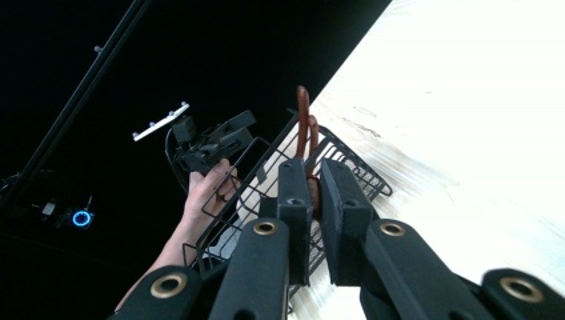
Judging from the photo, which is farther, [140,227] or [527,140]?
[140,227]

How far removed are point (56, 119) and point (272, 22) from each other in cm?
76.3

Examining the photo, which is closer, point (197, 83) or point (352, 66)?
point (352, 66)

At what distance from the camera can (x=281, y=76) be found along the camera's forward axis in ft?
3.60

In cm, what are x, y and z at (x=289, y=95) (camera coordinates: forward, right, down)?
(113.8, 3.0, -25.3)

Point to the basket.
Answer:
(365, 174)

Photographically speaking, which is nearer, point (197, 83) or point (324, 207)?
point (324, 207)

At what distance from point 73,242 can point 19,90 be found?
0.55m

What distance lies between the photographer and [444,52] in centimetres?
38.8

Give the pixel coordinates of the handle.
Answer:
(313, 195)

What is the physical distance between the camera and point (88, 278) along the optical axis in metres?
1.06

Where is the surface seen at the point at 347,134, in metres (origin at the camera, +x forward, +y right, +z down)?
(0.451, 0.101, -0.040)

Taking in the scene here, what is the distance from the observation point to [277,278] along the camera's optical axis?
2.16 inches

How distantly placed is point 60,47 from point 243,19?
0.55 m

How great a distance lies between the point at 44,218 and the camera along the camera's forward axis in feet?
3.33

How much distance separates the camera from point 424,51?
0.42 m

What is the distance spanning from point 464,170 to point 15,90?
1.12 meters

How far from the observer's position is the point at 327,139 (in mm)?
271

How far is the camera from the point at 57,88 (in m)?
0.86
